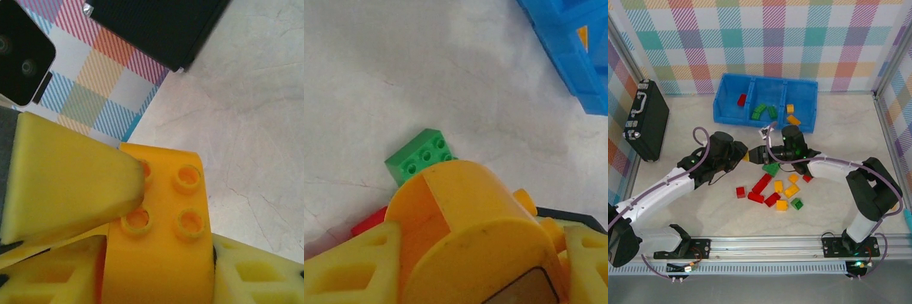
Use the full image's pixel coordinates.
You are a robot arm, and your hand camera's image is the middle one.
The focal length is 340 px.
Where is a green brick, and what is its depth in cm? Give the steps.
Pixel: (420, 154)
Edge pixels: (388, 169), (445, 141)
Span in pixels = √((445 − 388)² + (169 − 141)²) = 64 px
True span ≈ 5.1 cm
Depth = focal length × true span ÷ span in pixels = 340 × 5.1 ÷ 64 = 27.1 cm
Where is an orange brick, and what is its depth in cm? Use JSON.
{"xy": [471, 207], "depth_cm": 7.5}
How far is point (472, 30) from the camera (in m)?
0.320
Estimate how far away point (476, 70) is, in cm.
32.9
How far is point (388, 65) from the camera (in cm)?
26.1
